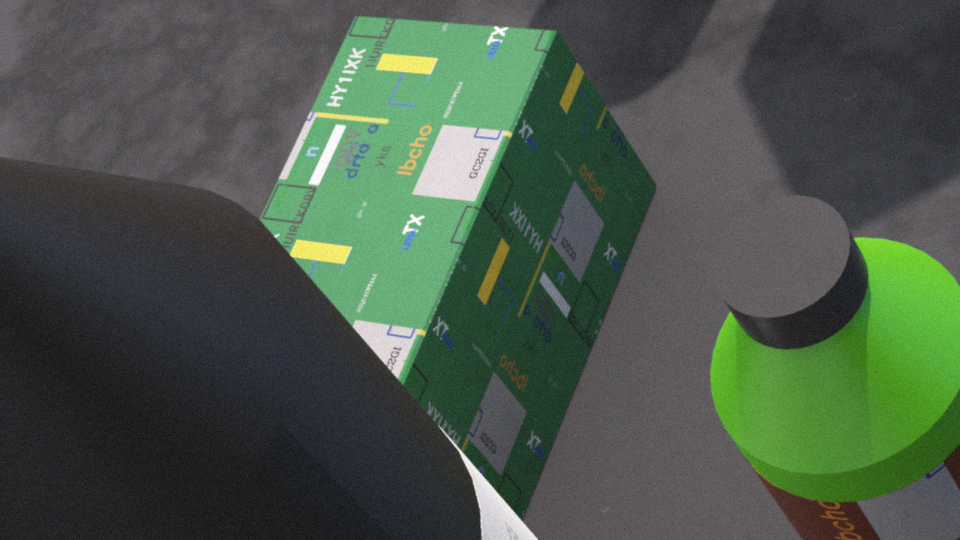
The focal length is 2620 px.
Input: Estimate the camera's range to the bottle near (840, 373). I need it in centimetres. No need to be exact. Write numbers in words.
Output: Fifty-five centimetres
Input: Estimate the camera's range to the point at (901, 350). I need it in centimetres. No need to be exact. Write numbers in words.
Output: Fifty-five centimetres
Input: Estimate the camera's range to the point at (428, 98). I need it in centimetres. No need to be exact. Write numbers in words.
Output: Sixty-nine centimetres
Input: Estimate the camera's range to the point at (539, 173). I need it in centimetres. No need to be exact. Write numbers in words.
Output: Sixty-nine centimetres
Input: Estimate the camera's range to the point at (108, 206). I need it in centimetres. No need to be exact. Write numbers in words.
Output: Forty-four centimetres
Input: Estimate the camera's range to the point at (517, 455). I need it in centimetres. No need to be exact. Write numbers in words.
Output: Sixty-nine centimetres
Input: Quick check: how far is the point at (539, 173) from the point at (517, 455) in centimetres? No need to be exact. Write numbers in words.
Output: Seven centimetres
